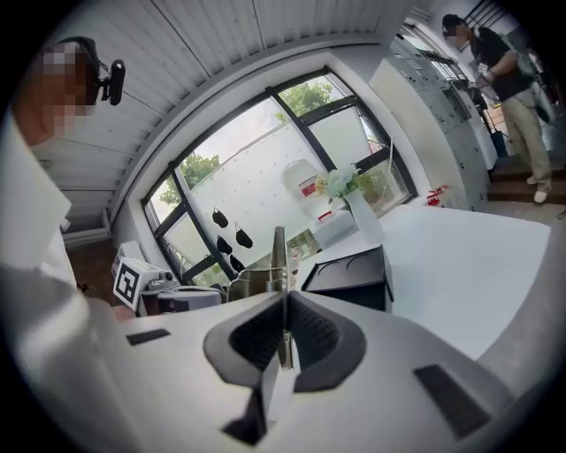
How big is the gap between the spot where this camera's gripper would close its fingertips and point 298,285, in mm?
506

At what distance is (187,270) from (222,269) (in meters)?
0.697

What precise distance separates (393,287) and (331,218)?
2.270 ft

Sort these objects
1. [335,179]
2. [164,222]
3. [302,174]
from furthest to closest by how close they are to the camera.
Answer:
[164,222] > [302,174] > [335,179]

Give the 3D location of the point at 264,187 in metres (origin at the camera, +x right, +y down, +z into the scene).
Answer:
(-0.258, -0.444, 1.538)

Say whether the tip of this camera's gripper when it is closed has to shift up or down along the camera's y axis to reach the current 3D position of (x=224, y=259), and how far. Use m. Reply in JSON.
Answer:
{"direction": "down", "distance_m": 0.413}

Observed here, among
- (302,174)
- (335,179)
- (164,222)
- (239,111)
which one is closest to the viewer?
(335,179)

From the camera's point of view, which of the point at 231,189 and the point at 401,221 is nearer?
the point at 401,221

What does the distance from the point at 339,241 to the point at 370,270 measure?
2.050ft

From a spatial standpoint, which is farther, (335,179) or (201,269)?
(201,269)

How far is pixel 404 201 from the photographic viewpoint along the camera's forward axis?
4.894ft

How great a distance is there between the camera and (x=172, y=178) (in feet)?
4.960

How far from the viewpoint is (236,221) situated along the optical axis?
1.610 m

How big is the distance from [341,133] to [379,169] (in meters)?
0.714

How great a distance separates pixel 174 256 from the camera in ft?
5.844

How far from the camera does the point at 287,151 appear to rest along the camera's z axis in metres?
1.472

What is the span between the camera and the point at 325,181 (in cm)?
51.7

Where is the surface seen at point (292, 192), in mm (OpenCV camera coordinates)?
(42, -237, 970)

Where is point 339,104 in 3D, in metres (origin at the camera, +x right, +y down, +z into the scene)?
(0.686, -1.562, 1.320)

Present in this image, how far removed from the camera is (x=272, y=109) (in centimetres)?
141.3

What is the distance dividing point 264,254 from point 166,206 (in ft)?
5.772

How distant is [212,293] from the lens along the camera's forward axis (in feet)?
0.603

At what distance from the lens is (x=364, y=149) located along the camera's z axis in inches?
60.05

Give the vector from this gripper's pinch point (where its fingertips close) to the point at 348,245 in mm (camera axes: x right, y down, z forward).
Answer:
(325, 55, 532)

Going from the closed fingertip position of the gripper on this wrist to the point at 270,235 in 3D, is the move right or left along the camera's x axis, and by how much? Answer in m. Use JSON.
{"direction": "left", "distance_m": 0.193}

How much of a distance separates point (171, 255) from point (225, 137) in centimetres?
198.4

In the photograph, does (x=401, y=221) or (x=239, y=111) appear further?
(x=239, y=111)
